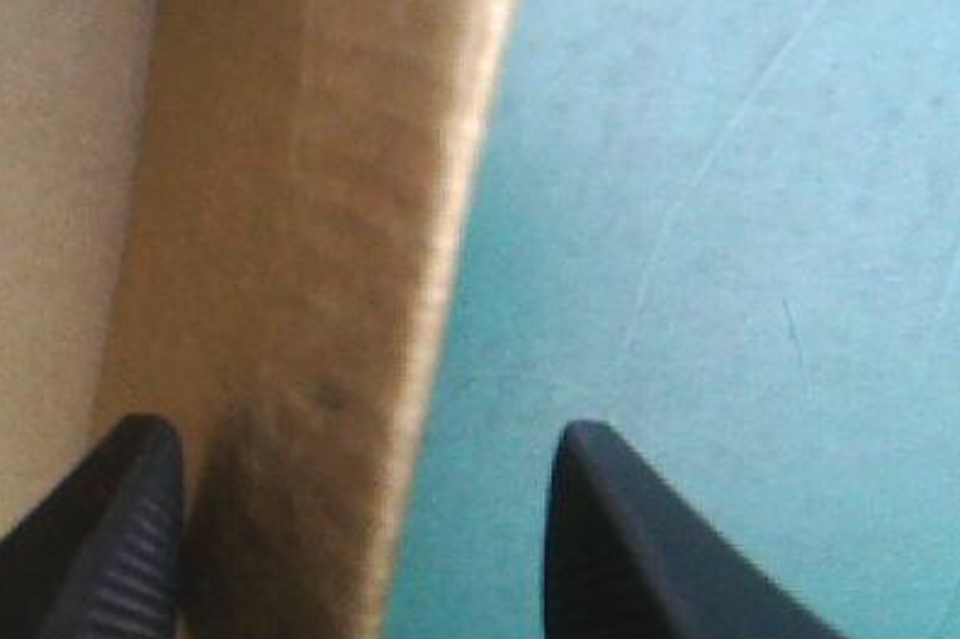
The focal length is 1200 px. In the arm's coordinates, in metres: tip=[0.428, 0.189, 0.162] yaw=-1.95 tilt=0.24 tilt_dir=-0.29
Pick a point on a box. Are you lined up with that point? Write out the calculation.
Box: pixel (44, 25)
Spot straight below the gripper: (365, 504)
Offset right in the picture ≈ -0.051 m
Offset up in the picture ≈ 0.047 m
Picture right, in the arm's axes = (cos(yaw), sin(yaw)) = (cos(-1.95), sin(-1.95)) = (-0.370, -0.929)
Picture up, in the arm's axes = (-sin(yaw), cos(yaw)) = (0.929, -0.370)
Move = offset right * picture right + offset up * picture up = -0.051 * (-0.370, -0.929) + 0.047 * (0.929, -0.370) = (0.063, 0.030) m
New position = tip + move = (0.428, 0.189) + (0.063, 0.030) = (0.491, 0.219) m
Distance to move = sqrt(0.063^2 + 0.030^2) = 0.070 m
Lined up (within 0.02 m)? 0.070 >= 0.02, so no
